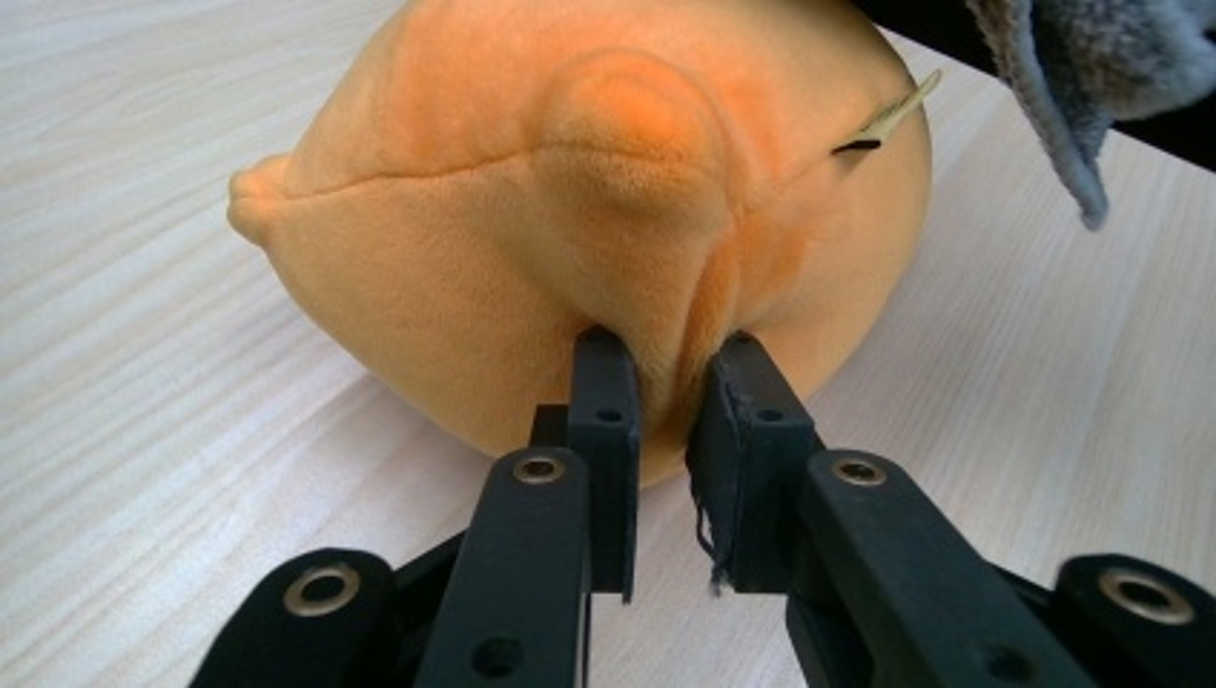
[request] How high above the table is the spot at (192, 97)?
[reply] Approx. 0.0 inches.
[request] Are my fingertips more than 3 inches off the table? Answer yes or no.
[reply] No.
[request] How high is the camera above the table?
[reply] Approx. 5.8 inches.
